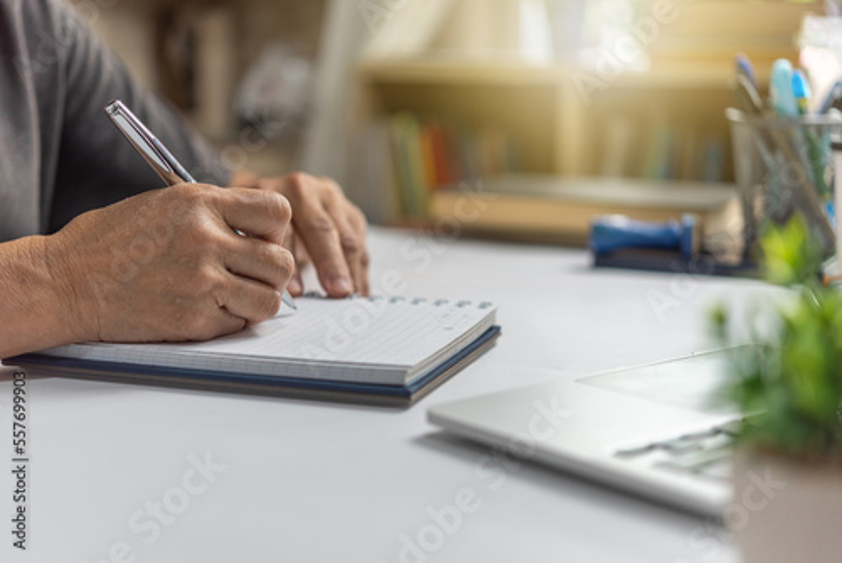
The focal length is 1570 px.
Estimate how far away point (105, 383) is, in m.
0.741
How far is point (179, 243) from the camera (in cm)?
75.0
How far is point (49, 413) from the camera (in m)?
0.699
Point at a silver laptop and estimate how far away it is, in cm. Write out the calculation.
Location: (617, 428)
Endpoints: (428, 412), (731, 439)
Size in pixels = sqrt((731 - 428)**2 + (439 - 412)**2) = 304 px
Real size ~ 12.2 cm
Depth = focal length * real size / size in pixels = 1570 * 12.2 / 304 = 63.0 cm
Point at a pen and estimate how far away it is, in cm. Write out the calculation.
Location: (157, 155)
Endpoints: (108, 103), (297, 307)
Size in pixels = sqrt((297 - 108)**2 + (307 - 103)**2) = 278 px
Real size ~ 13.7 cm
Depth = focal length * real size / size in pixels = 1570 * 13.7 / 278 = 77.4 cm
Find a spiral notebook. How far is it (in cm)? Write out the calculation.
Location: (305, 353)
Endpoints: (9, 363), (494, 339)
Size in pixels = sqrt((494 - 9)**2 + (363 - 339)**2) = 486 px
Real size ~ 22.8 cm
Depth = focal length * real size / size in pixels = 1570 * 22.8 / 486 = 73.7 cm
